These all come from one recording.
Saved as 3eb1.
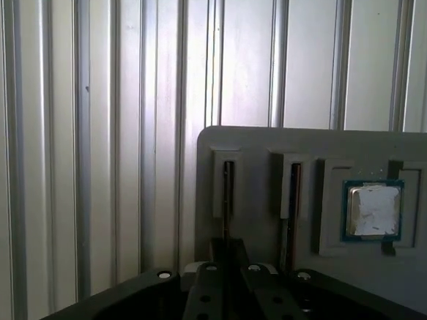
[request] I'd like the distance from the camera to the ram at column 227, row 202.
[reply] 15.3 cm
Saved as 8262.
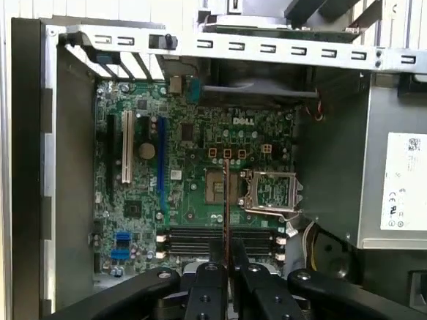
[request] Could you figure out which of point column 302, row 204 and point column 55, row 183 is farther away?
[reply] Point column 302, row 204
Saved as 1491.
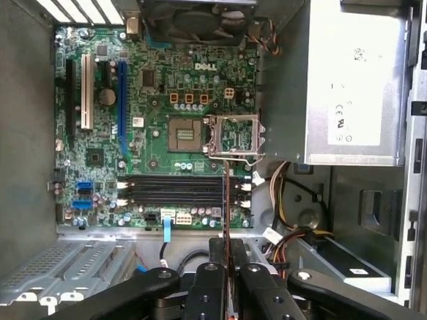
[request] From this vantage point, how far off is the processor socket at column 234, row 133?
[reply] 36.4 cm
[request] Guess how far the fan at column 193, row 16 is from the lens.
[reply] 24.4 cm
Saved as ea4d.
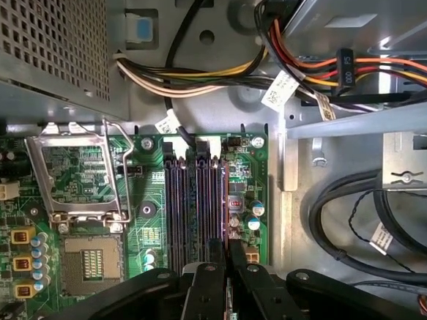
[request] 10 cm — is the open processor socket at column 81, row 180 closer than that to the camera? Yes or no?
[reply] No
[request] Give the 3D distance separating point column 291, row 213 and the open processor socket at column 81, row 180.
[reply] 14.6 cm
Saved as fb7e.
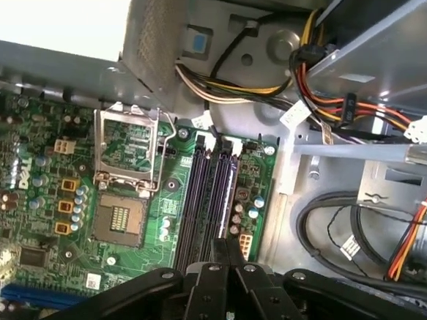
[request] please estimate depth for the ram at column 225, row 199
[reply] 21.3 cm
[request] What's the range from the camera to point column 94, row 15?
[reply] 9.2 cm
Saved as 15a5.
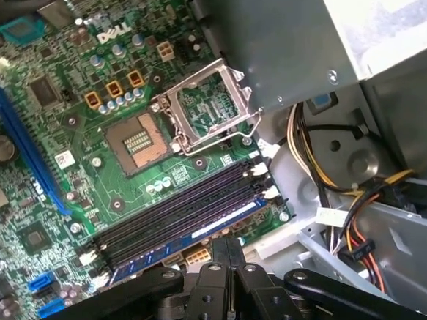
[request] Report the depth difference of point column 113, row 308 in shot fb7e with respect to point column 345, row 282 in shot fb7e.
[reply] -15.6 cm
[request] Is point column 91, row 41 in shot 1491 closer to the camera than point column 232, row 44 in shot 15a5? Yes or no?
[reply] No
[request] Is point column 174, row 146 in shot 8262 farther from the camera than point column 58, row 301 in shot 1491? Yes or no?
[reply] Yes
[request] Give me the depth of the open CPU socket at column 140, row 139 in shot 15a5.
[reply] 23.0 cm
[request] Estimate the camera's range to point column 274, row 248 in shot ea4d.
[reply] 20.5 cm
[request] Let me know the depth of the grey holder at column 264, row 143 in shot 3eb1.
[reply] 17.1 cm
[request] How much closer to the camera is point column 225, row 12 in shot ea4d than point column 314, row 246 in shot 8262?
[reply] 19.3 cm
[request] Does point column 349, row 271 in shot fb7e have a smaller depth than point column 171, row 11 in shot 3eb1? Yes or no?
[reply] No
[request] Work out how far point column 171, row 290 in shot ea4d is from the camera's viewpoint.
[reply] 10.3 cm
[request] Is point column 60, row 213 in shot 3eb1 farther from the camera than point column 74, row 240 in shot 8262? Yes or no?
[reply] No
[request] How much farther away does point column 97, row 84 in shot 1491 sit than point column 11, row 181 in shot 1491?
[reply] 7.9 cm
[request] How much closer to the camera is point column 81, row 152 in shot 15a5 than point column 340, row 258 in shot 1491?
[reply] 4.9 cm
